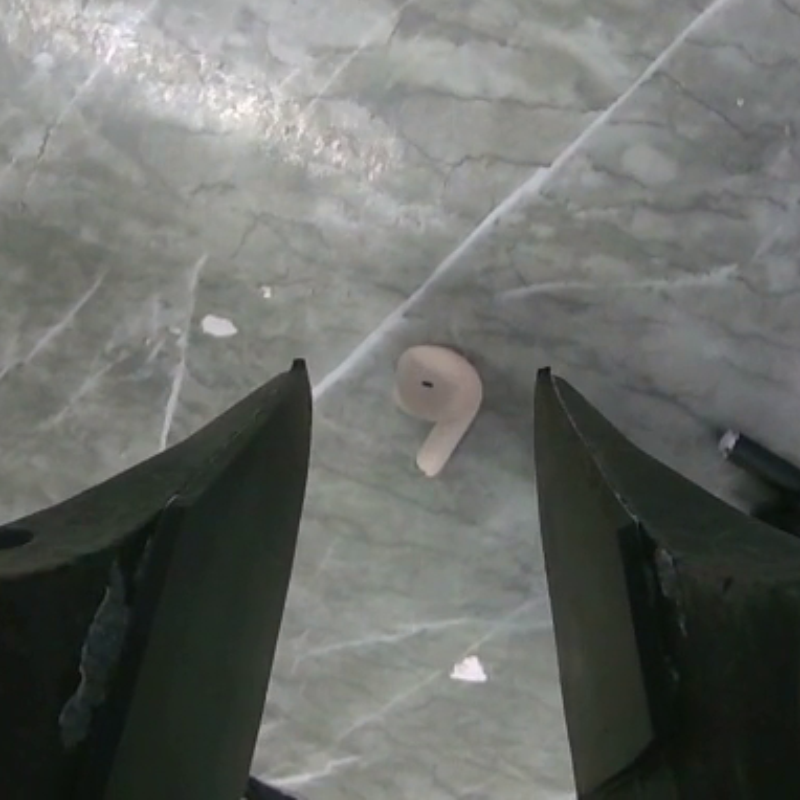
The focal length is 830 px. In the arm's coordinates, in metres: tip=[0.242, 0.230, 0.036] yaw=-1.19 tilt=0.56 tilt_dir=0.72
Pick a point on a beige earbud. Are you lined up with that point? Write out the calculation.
Beige earbud: pixel (440, 390)
Going straight down, the gripper lands at: (450, 338)
Error right in the image ≈ -0.002 m
Error up in the image ≈ -0.012 m
Image right, in the arm's axes = (cos(yaw), sin(yaw)) = (cos(-1.19), sin(-1.19)) = (0.372, -0.928)
Image up, in the arm's axes = (-sin(yaw), cos(yaw)) = (0.928, 0.372)
Move = error right × image right + error up × image up = -0.002 × (0.372, -0.928) + (-0.012) × (0.928, 0.372) = (-0.012, -0.003) m
Target = tip + move = (0.242, 0.230) + (-0.012, -0.003) = (0.230, 0.227) m
Distance to move = √((-0.012)² + (-0.003)²) = 0.012 m
Lined up (within 0.02 m)? 0.012 < 0.02, so yes
